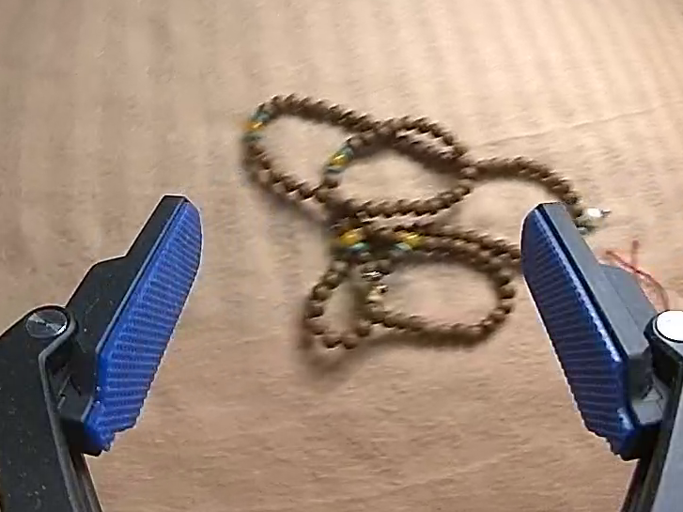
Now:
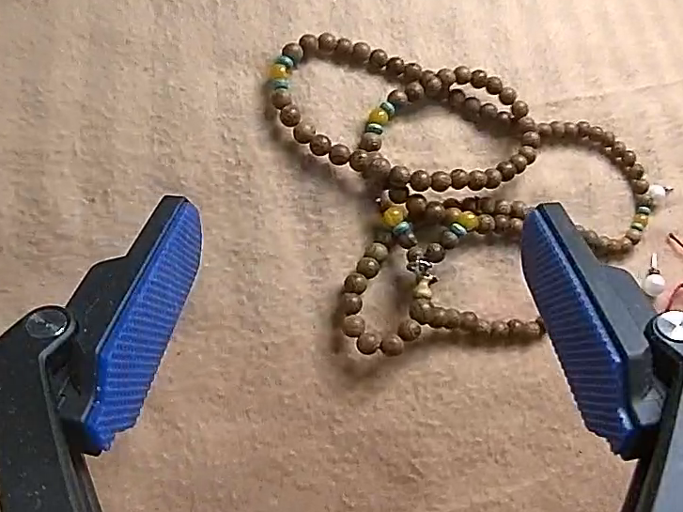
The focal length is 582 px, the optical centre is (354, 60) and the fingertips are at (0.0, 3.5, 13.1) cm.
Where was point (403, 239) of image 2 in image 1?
[358, 257]
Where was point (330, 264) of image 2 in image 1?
[300, 278]
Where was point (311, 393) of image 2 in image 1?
[286, 381]
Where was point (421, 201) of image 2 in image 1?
[372, 226]
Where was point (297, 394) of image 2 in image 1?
[274, 382]
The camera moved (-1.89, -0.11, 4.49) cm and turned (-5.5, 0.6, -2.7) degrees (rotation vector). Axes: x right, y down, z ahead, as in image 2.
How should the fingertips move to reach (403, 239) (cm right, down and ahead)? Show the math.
Same point in image 1: (358, 257)
Lens distortion: small
Without the rotation = (358, 257) rotated by (5.5, -0.6, 2.7) degrees = (344, 196)
Parallax in x = 344 - 403 = -59 px
Pixels from centre = 344 - 354 = -10 px
Depth = (focal length * move right - pixels from centre * move ahead) / parallax = (582 * (-1.89) - (-10) * 4.49) / (-59) = (-1099.98 - (-44.9)) / (-59) = -1055.08 / (-59) = 17.9 cm
Right of the camera: about 1.6 cm
Down from the camera: about 5.8 cm
Offset = (right, down, depth) - fingertips = (1.6, 5.8, 17.9) - (0.0, 3.5, 13.1) = (1.6, 2.3, 4.8) cm
Would the fingertips close on that exact spot? no
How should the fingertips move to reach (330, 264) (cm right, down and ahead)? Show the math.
Same point in image 1: (300, 278)
Lens distortion: too large to triangulate
Estimated depth: about 16.8 cm
Right of the camera: about -0.7 cm
Down from the camera: about 6.2 cm
Offset = (right, down, depth) - fingertips = (-0.7, 6.2, 16.8) - (0.0, 3.5, 13.1) = (-0.7, 2.7, 3.7) cm
Would the fingertips close on that exact spot? no
